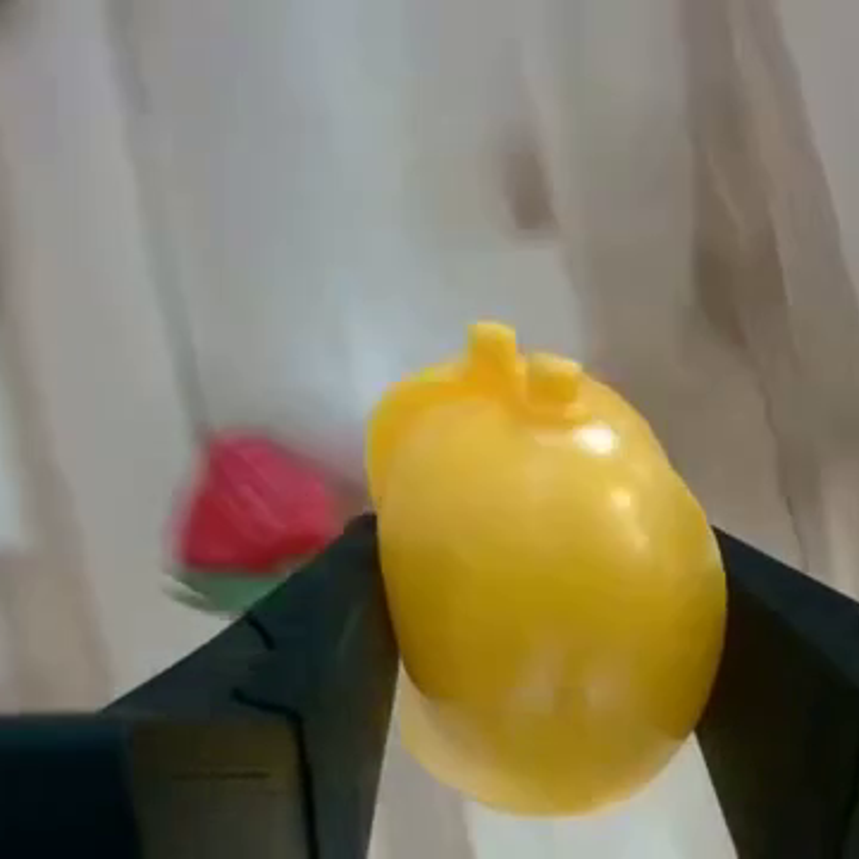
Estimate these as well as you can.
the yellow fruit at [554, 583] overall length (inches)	2
